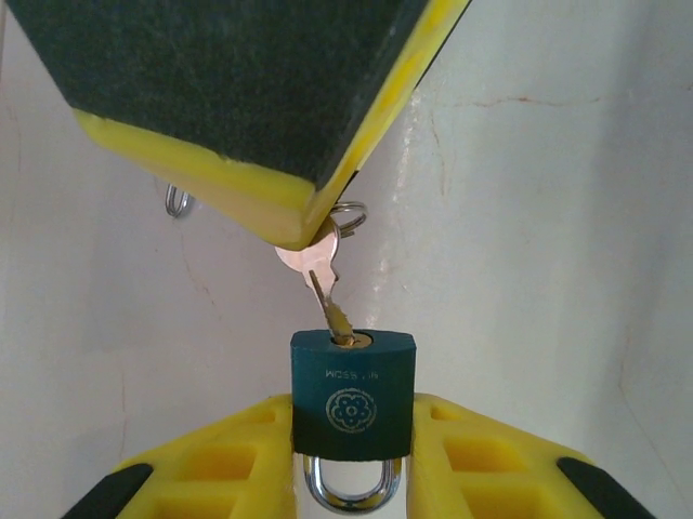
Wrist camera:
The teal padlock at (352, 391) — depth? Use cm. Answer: 8
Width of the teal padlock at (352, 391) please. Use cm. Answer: 2
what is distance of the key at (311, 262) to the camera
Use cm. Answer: 9
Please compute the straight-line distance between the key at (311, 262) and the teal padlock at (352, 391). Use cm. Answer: 3
